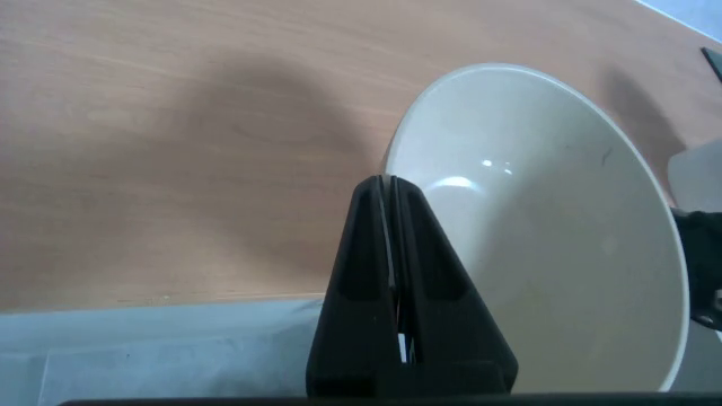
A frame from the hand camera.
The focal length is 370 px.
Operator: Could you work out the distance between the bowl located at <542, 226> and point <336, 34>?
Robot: 21.4 cm
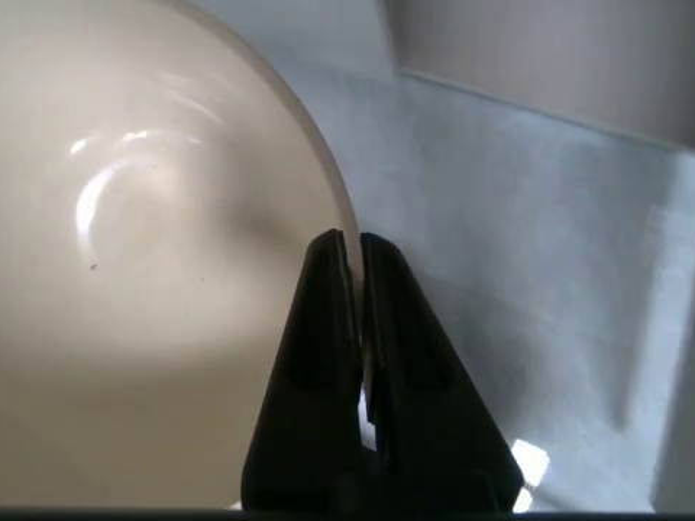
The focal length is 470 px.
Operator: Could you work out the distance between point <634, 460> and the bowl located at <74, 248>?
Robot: 73.0 cm
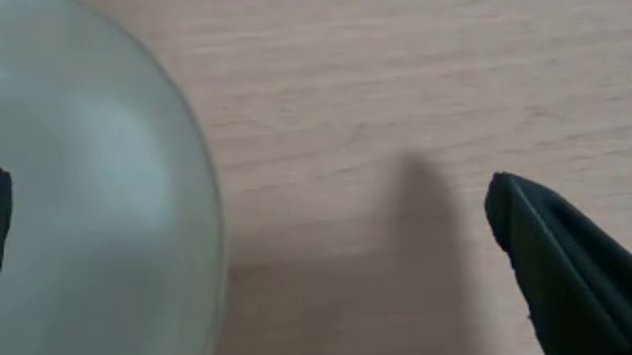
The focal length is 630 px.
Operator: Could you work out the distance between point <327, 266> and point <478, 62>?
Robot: 6.8 cm
